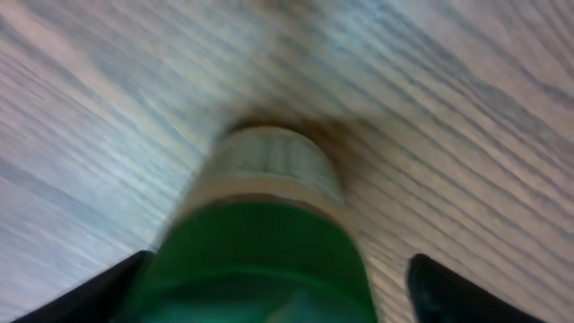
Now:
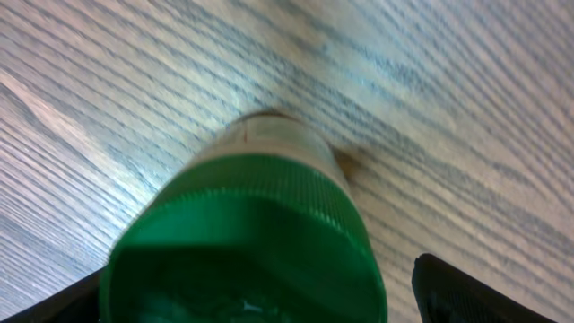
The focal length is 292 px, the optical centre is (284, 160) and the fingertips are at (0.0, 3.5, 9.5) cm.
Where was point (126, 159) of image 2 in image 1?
[123, 78]
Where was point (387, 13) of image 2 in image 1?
out of view
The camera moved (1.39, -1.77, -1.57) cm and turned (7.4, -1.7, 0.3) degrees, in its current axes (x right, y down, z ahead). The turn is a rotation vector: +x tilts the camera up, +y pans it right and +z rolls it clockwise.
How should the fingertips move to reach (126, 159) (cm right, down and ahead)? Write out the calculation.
Same point in image 1: (123, 78)
Lens distortion: small
With the camera's turn undone = (123, 78) rotated by (-7.4, 1.7, -0.3) degrees = (138, 119)
Disparity in y = 119 − 159 = -40 px
Pixels from centre = 119 − 160 = -41 px
Depth = (focal length × move down − pixels from centre × move ahead) / disparity = (292 × (-1.77) − (-41) × (-1.57)) / (-40) = (-516.84 − 64.37) / (-40) = -581.21 / (-40) = 14.5 cm
Right of the camera = (x − centre x) × depth / focal length = (126 − 284) × 14.5 / 292 = -7.8 cm
Down from the camera = (y − centre y) × depth / focal length = (159 − 160) × 14.5 / 292 = 0.0 cm
Offset = (right, down, depth) − fingertips = (-7.8, 0.0, 14.5) − (0.0, 3.5, 9.5) = (-7.8, -3.5, 5.0) cm
Between the fingers? no
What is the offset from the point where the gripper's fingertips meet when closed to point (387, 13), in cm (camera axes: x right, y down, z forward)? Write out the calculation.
Same point in image 1: out of view, so can't triangulate
Depth by eye ≈ 12.0 cm
Right of the camera = (x − centre x) × depth / focal length = (387 − 284) × 12.0 / 292 = 4.2 cm
Down from the camera = (y − centre y) × depth / focal length = (13 − 160) × 12.0 / 292 = -6.0 cm
Offset = (right, down, depth) − fingertips = (4.2, -6.0, 12.0) − (0.0, 3.5, 9.5) = (4.2, -9.5, 2.5) cm
Between the fingers? no
